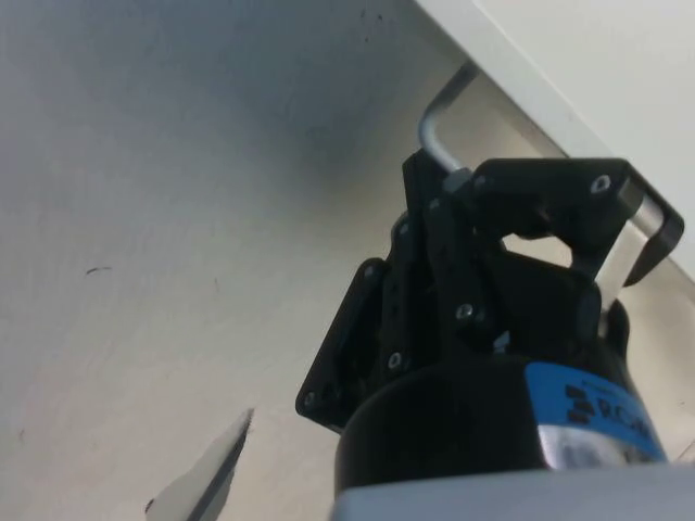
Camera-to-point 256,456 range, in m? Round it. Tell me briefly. Roughly 0.51 meters from the viewpoint.
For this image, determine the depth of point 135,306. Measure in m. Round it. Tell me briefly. 0.46 meters, roughly.
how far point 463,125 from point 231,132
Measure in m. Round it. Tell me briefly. Just about 0.17 meters.
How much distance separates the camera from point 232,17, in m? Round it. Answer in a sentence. The depth is 0.43 meters.
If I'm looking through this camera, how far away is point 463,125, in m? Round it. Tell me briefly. Maybe 0.49 meters.
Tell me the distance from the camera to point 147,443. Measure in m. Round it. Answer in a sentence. Its depth is about 0.49 meters.
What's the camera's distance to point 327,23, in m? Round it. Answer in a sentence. Point 327,23 sits about 0.45 meters away.
